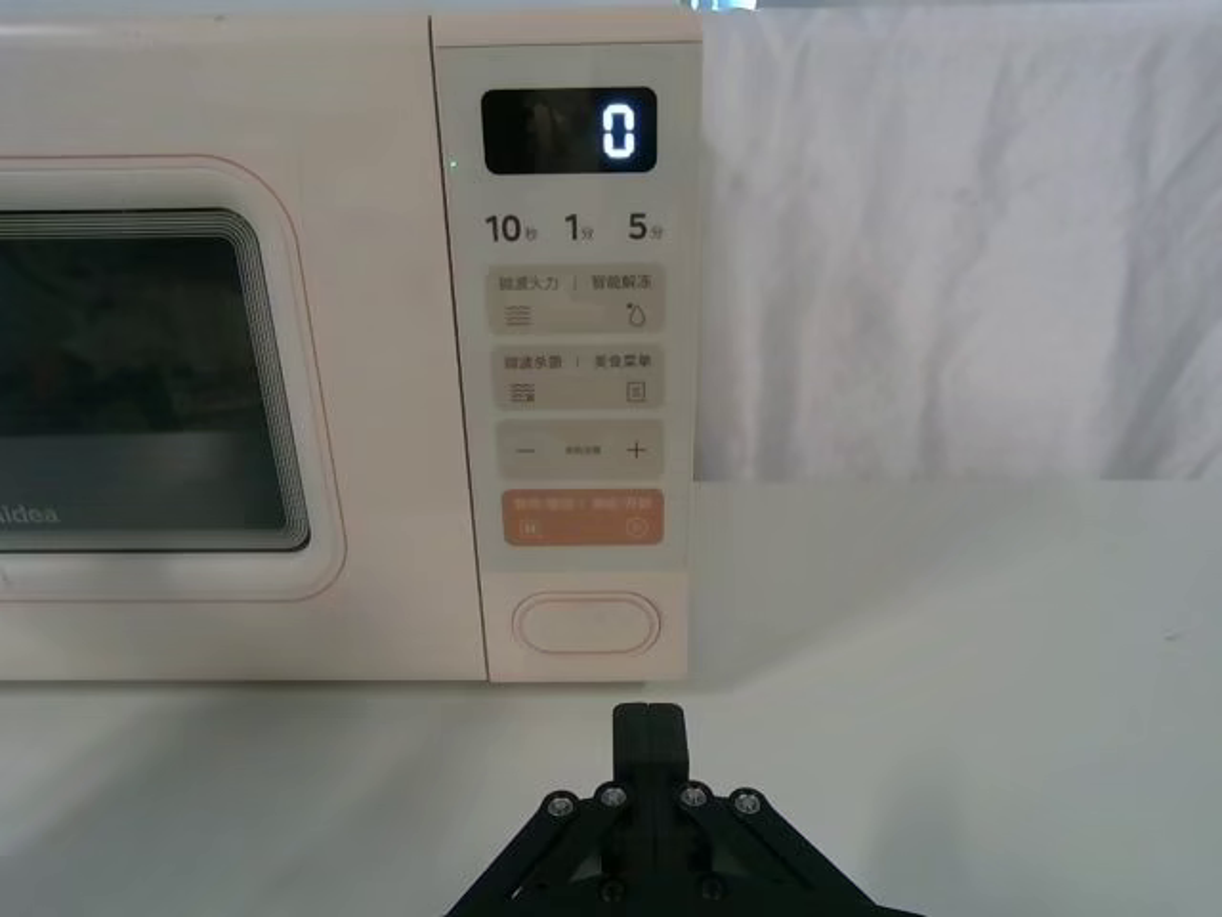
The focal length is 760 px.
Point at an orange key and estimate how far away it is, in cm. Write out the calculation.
Location: (583, 518)
Edges: (503, 517), (663, 517)
Apparent span = 663 - 503 = 160 px
Actual span ≈ 5.8 cm
Distance from the camera = focal length * actual span / apparent span = 760 * 5.8 / 160 = 27.6 cm
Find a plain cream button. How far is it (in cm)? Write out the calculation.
Location: (589, 623)
Edges: (512, 622), (659, 622)
Apparent span = 659 - 512 = 147 px
Actual span ≈ 5.7 cm
Distance from the camera = focal length * actual span / apparent span = 760 * 5.7 / 147 = 29.5 cm
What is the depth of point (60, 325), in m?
0.252
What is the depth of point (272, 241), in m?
0.239
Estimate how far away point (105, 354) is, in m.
0.256
